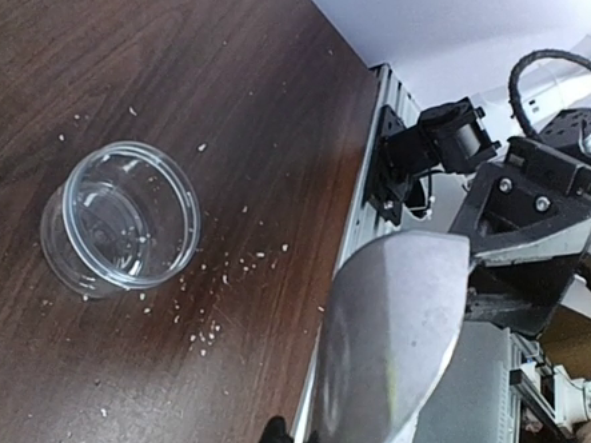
1. Which of point x=104, y=16 or point x=256, y=110 is the shorter distance from the camera?
point x=104, y=16
2. Guess how far point x=336, y=394 is from the lens. Measure in cm. Digits only.
8
3. Check which of point x=111, y=328 and point x=574, y=71 is farther from the camera.
point x=574, y=71
4. How far is point x=256, y=110 located from point x=155, y=408? Measure in cm. Digits only.
29
